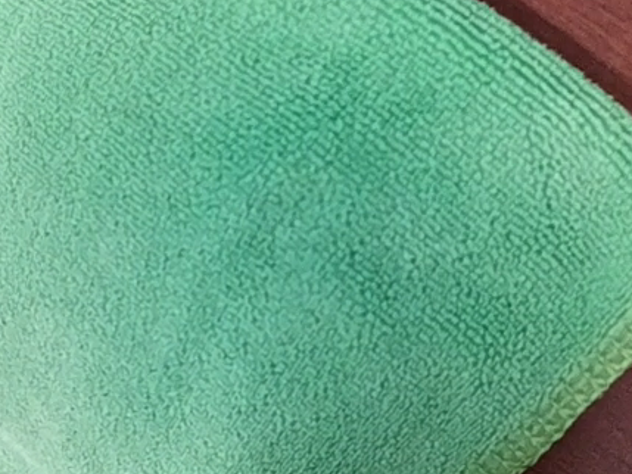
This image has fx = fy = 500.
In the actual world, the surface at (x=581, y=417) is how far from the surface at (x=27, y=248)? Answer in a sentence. The 3D distance between the surface at (x=581, y=417) and the surface at (x=27, y=248) comes to 4.5 inches.
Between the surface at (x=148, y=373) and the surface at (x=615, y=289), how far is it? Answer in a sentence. The 3D distance between the surface at (x=615, y=289) and the surface at (x=148, y=373) comes to 3.4 inches.
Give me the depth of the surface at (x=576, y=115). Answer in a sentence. Looking through the camera, the surface at (x=576, y=115) is about 2.5 inches away.
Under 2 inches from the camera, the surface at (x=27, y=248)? no
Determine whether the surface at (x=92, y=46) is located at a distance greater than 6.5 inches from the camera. no
